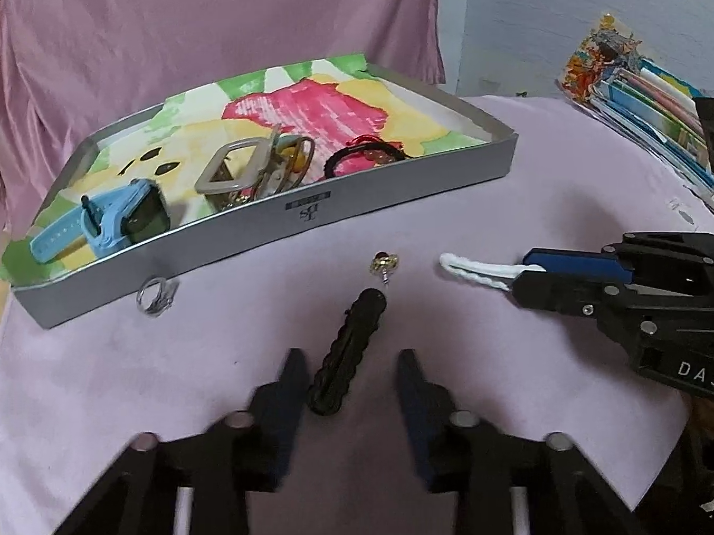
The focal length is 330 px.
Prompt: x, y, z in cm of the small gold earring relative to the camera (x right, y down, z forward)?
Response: 1.6, -0.7, 15.5

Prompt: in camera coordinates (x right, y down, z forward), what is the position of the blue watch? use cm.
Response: -11.3, -2.6, 12.3

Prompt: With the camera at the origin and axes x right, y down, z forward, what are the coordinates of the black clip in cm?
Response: -0.1, 2.8, 12.5

